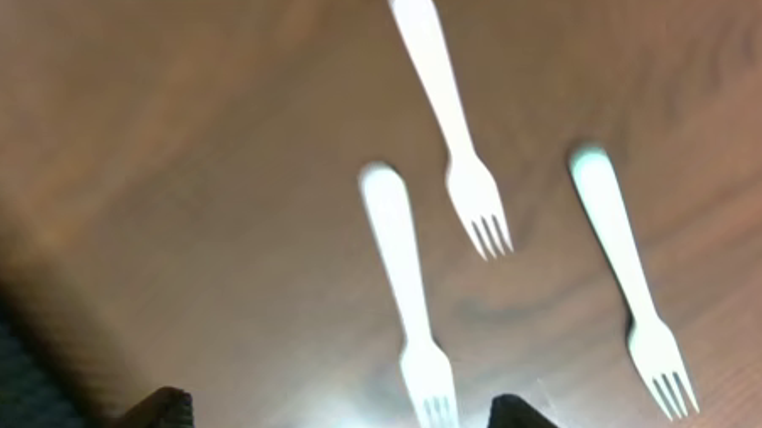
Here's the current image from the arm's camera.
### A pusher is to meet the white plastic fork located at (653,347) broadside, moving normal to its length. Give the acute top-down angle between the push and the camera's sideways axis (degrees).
17

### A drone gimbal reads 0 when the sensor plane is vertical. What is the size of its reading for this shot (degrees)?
87

